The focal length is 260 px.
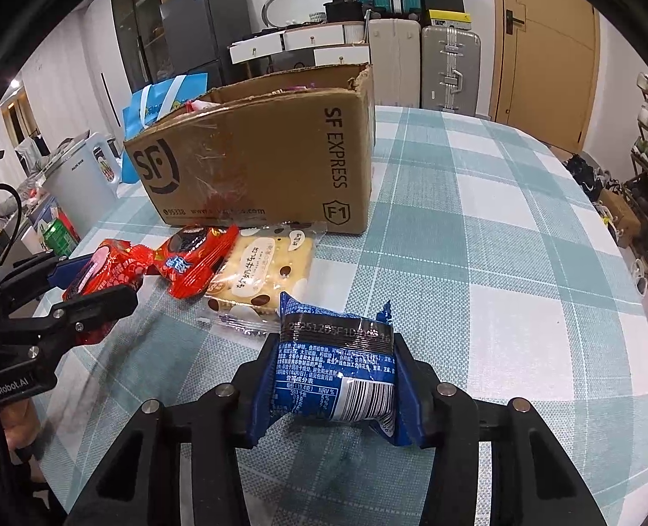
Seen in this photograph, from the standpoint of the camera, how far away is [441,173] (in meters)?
0.259

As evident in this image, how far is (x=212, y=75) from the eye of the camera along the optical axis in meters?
1.610

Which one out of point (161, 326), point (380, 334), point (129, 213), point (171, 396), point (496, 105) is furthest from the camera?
point (496, 105)

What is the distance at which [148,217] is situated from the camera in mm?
283

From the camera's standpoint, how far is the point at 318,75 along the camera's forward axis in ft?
0.789

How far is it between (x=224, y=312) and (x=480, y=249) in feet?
0.625

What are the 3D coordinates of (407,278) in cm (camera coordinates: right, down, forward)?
(5.6, 1.0, 17.0)

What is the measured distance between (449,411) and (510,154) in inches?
15.50

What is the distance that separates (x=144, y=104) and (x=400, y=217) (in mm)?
697

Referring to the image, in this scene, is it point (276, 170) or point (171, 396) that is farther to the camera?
point (276, 170)

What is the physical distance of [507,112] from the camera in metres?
1.523

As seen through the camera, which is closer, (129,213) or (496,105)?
(129,213)

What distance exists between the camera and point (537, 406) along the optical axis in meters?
0.095

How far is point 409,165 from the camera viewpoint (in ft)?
0.904

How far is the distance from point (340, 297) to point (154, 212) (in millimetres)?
277

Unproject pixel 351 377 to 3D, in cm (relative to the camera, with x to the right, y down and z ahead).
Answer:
(1.0, 4.2, 9.0)

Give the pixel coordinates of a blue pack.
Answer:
[335,365]

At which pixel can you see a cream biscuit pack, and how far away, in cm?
(265, 275), 16.7 cm

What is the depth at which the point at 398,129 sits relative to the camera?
36.2 cm
